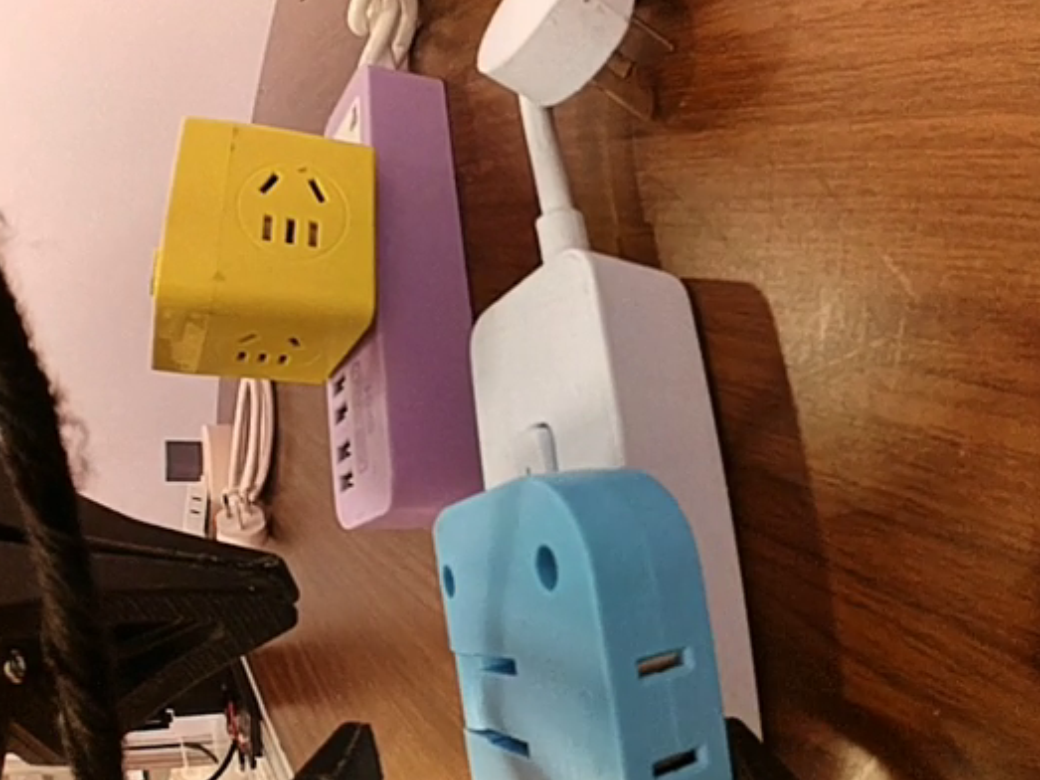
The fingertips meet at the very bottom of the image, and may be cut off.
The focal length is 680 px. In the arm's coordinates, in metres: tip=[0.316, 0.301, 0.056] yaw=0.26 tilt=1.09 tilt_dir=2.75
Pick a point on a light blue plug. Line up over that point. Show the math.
Light blue plug: at (579, 663)
Where the gripper would land: (539, 759)
Offset right in the image ≈ 0.019 m
Offset up in the image ≈ 0.020 m
Image right, in the arm's axes = (cos(yaw), sin(yaw)) = (cos(0.26), sin(0.26)) = (0.966, 0.257)
Image up, in the arm's axes = (-sin(yaw), cos(yaw)) = (-0.257, 0.966)
Move = offset right * image right + offset up * image up = 0.019 * (0.966, 0.257) + 0.020 * (-0.257, 0.966) = (0.013, 0.024) m
Goal = tip + move = (0.316, 0.301) + (0.013, 0.024) = (0.329, 0.325) m
Length of the move = sqrt(0.013^2 + 0.024^2) = 0.027 m
Lined up to begin with (within 0.02 m)? 0.027 >= 0.02, so no
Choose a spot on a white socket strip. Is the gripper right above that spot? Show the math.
White socket strip: at (589, 373)
Where the gripper would land: (539, 759)
Offset right in the image ≈ -0.002 m
Offset up in the image ≈ 0.061 m
Image right, in the arm's axes = (cos(yaw), sin(yaw)) = (cos(0.26), sin(0.26)) = (0.966, 0.257)
Image up, in the arm's axes = (-sin(yaw), cos(yaw)) = (-0.257, 0.966)
Move = offset right * image right + offset up * image up = -0.002 * (0.966, 0.257) + 0.061 * (-0.257, 0.966) = (-0.018, 0.058) m
Goal = tip + move = (0.316, 0.301) + (-0.018, 0.058) = (0.298, 0.359) m
Length of the move = sqrt((-0.018)^2 + 0.058^2) = 0.061 m
Lined up (within 0.02 m)? 0.061 >= 0.02, so no
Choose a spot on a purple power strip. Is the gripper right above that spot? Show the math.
Purple power strip: at (402, 323)
Where the gripper would land: (539, 759)
Offset right in the image ≈ -0.088 m
Offset up in the image ≈ 0.091 m
Image right, in the arm's axes = (cos(yaw), sin(yaw)) = (cos(0.26), sin(0.26)) = (0.966, 0.257)
Image up, in the arm's axes = (-sin(yaw), cos(yaw)) = (-0.257, 0.966)
Move = offset right * image right + offset up * image up = -0.088 * (0.966, 0.257) + 0.091 * (-0.257, 0.966) = (-0.108, 0.065) m
Goal = tip + move = (0.316, 0.301) + (-0.108, 0.065) = (0.208, 0.366) m
Length of the move = sqrt((-0.108)^2 + 0.065^2) = 0.126 m
Lined up (within 0.02 m)? 0.126 >= 0.02, so no
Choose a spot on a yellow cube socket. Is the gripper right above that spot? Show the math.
Yellow cube socket: at (271, 245)
Where the gripper would land: (539, 759)
Offset right in the image ≈ -0.082 m
Offset up in the image ≈ 0.106 m
Image right, in the arm's axes = (cos(yaw), sin(yaw)) = (cos(0.26), sin(0.26)) = (0.966, 0.257)
Image up, in the arm's axes = (-sin(yaw), cos(yaw)) = (-0.257, 0.966)
Move = offset right * image right + offset up * image up = -0.082 * (0.966, 0.257) + 0.106 * (-0.257, 0.966) = (-0.106, 0.081) m
Goal = tip + move = (0.316, 0.301) + (-0.106, 0.081) = (0.210, 0.382) m
Length of the move = sqrt((-0.106)^2 + 0.081^2) = 0.133 m
Lined up (within 0.02 m)? 0.133 >= 0.02, so no
